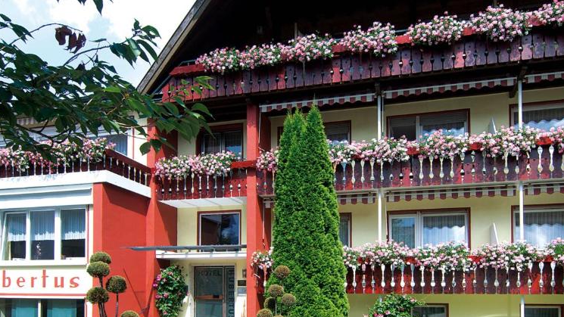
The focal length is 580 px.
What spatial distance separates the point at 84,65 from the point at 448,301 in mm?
12814

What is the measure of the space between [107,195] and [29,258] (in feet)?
10.9

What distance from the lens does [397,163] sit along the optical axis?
15462mm

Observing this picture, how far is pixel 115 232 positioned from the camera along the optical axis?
16.6m

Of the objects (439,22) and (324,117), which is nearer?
(439,22)

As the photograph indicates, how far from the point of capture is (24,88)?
16.6 feet

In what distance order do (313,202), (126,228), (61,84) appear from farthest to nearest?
1. (126,228)
2. (313,202)
3. (61,84)

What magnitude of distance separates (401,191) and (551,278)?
179 inches

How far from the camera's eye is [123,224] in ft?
55.7

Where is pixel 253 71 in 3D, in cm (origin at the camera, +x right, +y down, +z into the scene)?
(-79, -249, 1675)

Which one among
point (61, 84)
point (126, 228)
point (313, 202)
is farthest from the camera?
point (126, 228)

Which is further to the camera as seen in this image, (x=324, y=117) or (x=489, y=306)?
(x=324, y=117)

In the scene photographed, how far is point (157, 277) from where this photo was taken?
17.8 metres

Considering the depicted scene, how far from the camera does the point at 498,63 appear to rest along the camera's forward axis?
1441cm

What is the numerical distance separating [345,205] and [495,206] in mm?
4342

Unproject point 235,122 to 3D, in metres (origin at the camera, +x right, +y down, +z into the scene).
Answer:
(-1.53, -1.19, 19.11)

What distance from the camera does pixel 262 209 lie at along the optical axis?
1728 cm

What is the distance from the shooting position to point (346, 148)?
1580 centimetres

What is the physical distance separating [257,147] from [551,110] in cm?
844

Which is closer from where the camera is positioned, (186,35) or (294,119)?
(294,119)

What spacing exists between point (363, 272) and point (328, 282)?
1.98 meters

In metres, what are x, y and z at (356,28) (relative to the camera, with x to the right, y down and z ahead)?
(2.29, -4.00, 17.91)

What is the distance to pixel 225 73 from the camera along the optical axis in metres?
17.0
